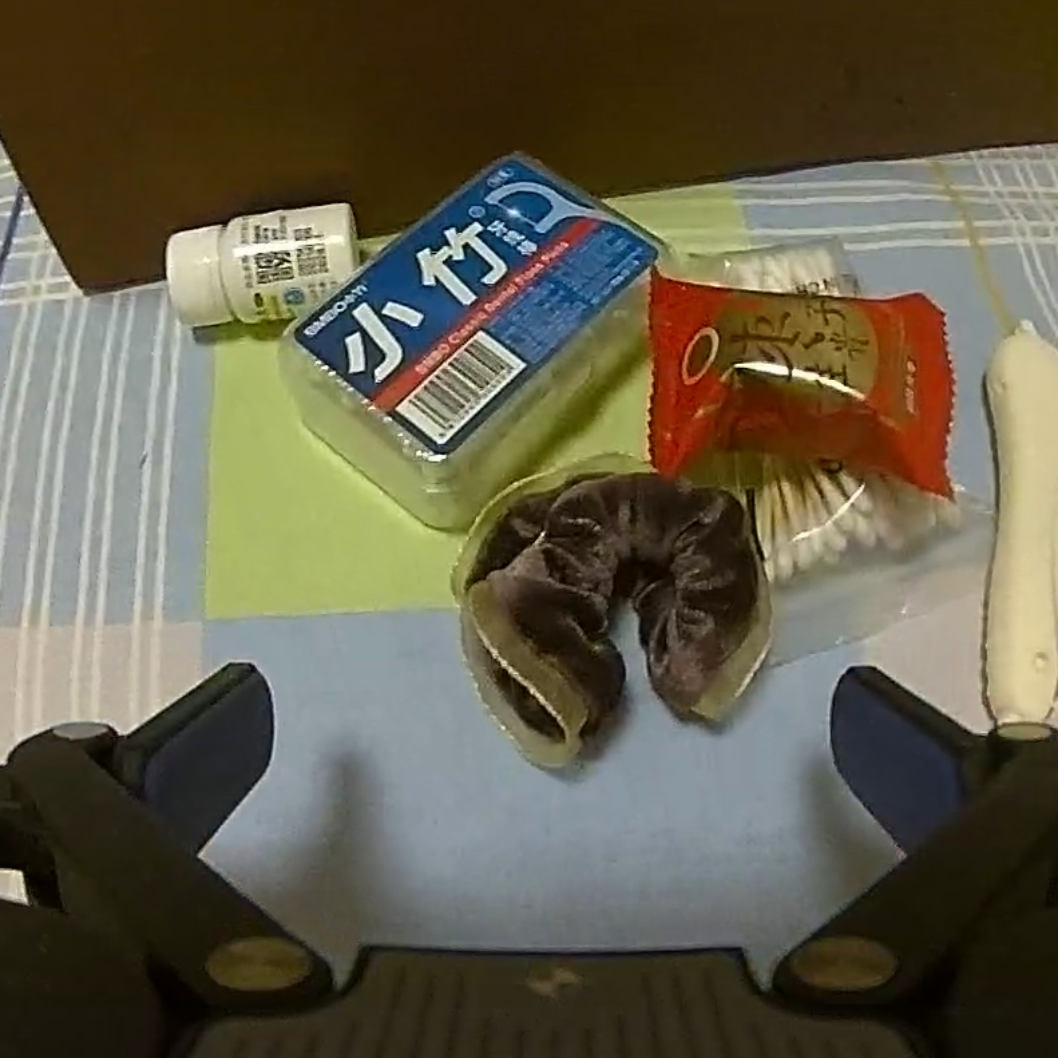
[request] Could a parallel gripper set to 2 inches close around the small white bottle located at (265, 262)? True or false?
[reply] true
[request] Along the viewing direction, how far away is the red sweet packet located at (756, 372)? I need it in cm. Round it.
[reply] approx. 19 centimetres
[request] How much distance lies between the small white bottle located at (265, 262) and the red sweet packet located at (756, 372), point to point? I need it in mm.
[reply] approx. 119 millimetres
